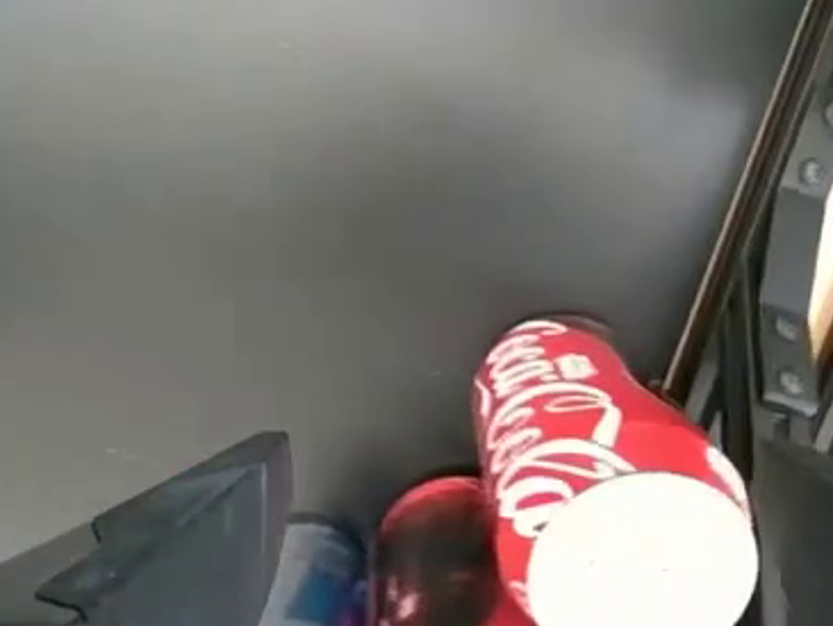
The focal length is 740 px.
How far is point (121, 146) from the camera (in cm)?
25.7
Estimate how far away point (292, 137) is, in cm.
25.8
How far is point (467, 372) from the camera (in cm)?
28.5
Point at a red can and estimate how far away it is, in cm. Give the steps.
Location: (617, 492)
Opposite edges: (494, 512), (732, 468)
Apparent size = √((732 − 494)² + (512 − 468)²) = 242 px
Physical size ≈ 5.9 cm
Depth = focal length × physical size ÷ apparent size = 740 × 5.9 ÷ 242 = 18.0 cm
